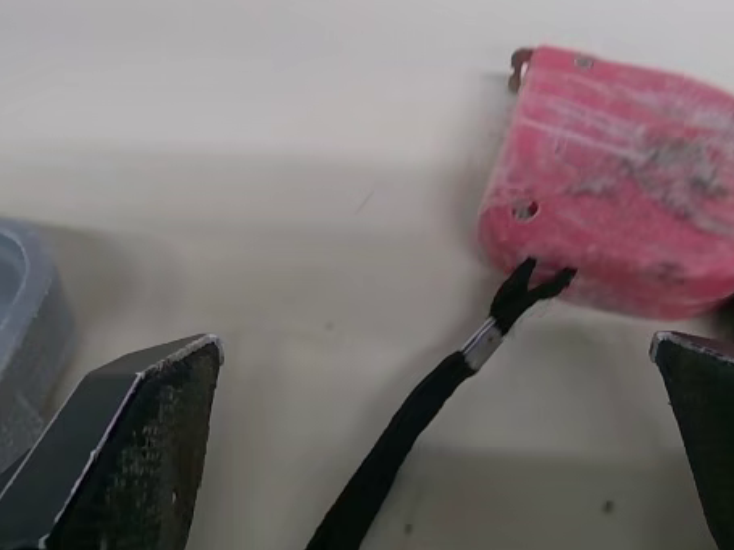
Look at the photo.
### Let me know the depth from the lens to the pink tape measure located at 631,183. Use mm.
119 mm or so.

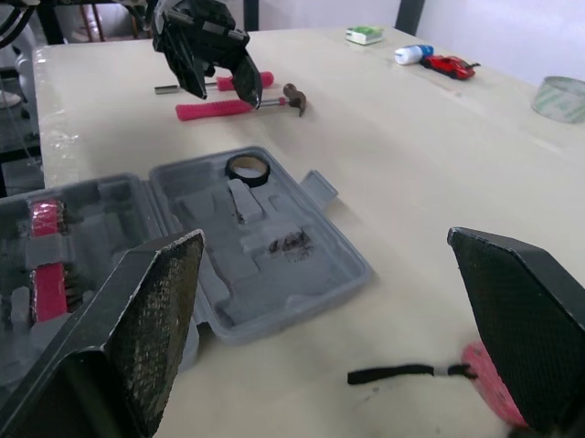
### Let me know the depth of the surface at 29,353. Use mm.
208 mm or so.

